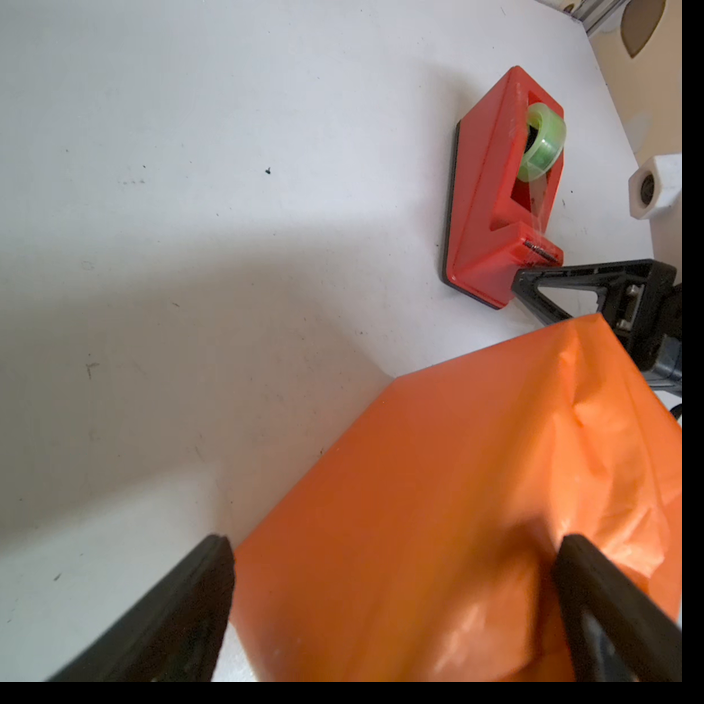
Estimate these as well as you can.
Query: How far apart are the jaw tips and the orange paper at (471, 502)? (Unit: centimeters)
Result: about 2.5 cm
